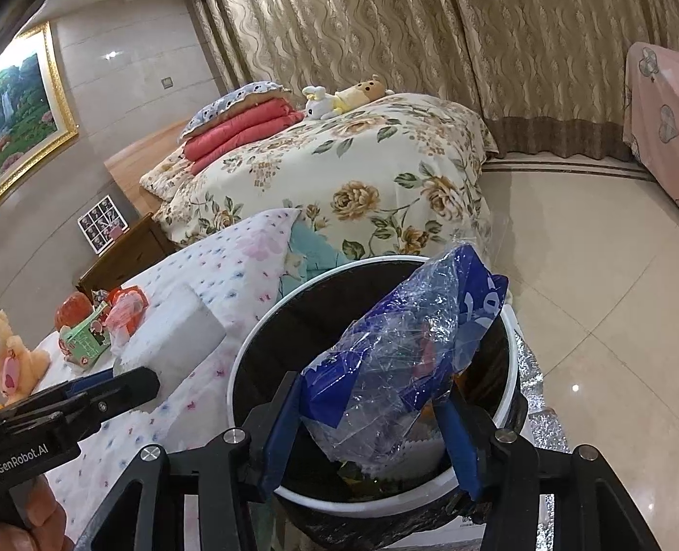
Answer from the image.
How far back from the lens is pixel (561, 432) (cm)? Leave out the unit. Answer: 27.0
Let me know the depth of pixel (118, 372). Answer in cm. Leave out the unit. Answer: 14.4
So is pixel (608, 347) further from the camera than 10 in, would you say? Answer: yes
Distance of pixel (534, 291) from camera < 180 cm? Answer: yes
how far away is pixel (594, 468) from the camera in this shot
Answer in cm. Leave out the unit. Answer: 4.3
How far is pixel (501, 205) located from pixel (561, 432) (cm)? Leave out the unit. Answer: 105.7
